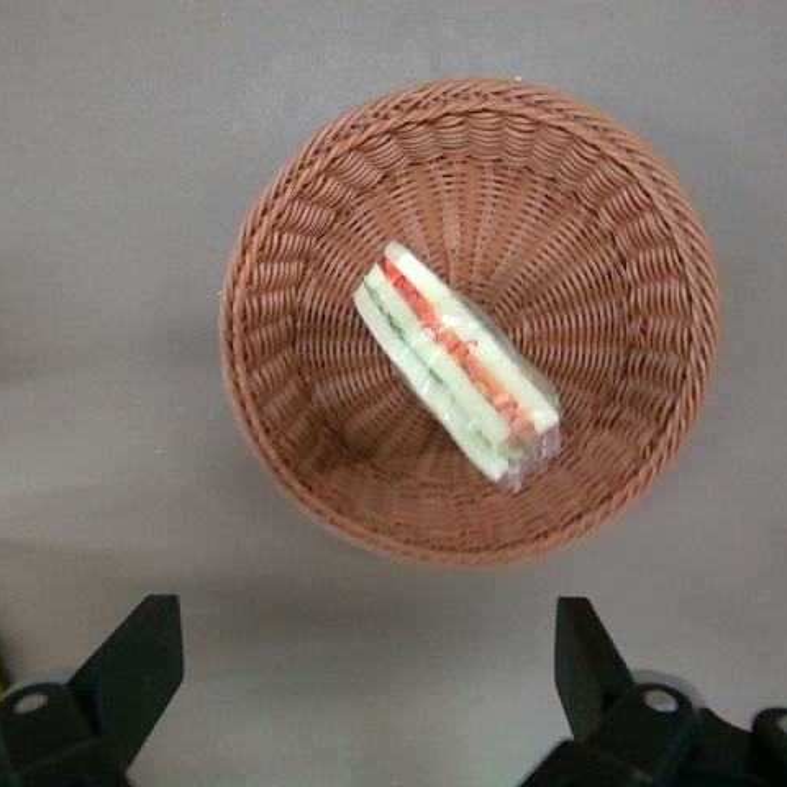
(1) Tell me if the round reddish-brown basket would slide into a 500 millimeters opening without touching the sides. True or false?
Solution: True.
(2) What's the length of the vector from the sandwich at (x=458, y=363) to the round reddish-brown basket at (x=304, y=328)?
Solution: 124 millimeters.
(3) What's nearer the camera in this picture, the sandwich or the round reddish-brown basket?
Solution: The sandwich.
